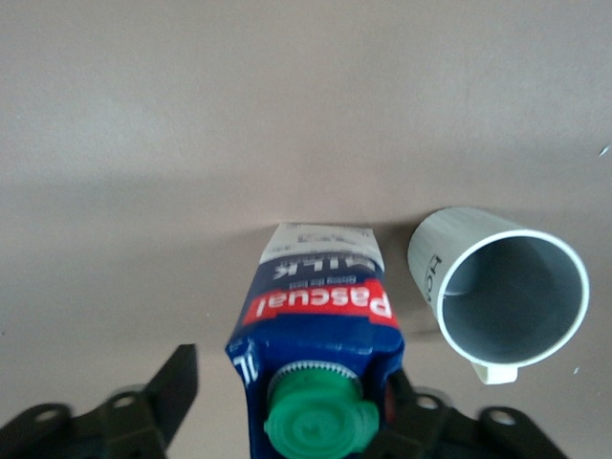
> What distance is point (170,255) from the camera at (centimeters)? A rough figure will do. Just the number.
31
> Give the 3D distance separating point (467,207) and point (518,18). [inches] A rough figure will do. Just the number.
5
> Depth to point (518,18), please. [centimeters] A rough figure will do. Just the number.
25
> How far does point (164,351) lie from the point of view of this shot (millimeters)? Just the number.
332
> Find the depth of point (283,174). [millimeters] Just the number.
288
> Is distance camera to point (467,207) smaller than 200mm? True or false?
False
